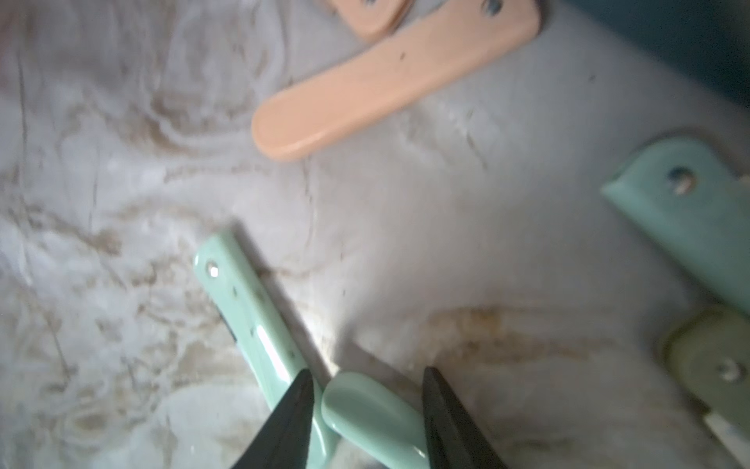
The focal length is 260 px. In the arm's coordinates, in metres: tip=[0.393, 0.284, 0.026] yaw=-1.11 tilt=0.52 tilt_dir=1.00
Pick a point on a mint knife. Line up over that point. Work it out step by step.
Mint knife: at (365, 413)
Spot straight below the gripper: (375, 373)
Offset right in the picture ≈ -0.002 m
Offset up in the picture ≈ -0.010 m
Picture right, in the arm's axes = (cos(yaw), sin(yaw)) = (cos(-1.11), sin(-1.11)) = (0.445, -0.896)
Picture up, in the arm's axes = (-sin(yaw), cos(yaw)) = (0.896, 0.445)
Move = offset right × picture right + offset up × picture up = -0.002 × (0.445, -0.896) + (-0.010) × (0.896, 0.445) = (-0.010, -0.003) m
Target = tip + move = (0.393, 0.284) + (-0.010, -0.003) = (0.383, 0.281) m
Distance to move = √((-0.010)² + (-0.003)²) = 0.010 m
Lined up already (within 0.02 m)? 0.010 < 0.02, so yes
